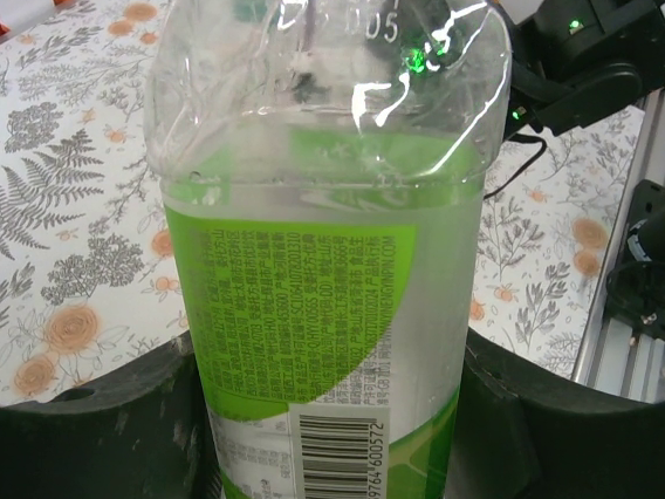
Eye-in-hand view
For this image, is the spot at x=15, y=84 less than 1000mm away from the camera? Yes or no? Yes.
Where along the depth axis is the spot at x=59, y=384, counting from the camera, in millimetres? Roughly is fine. Reply in plain English. Its depth is about 345mm.
Distance between the spot at x=40, y=74 and the spot at x=59, y=384 please
(Unit: millimetres) Roughly is fine. Reply in plain English. roughly 364mm
Determine the additional camera distance of the spot at x=649, y=113 over the spot at x=165, y=253. (Unit: millimetres) Roughly is fine. Reply in plain English. Just about 199mm.
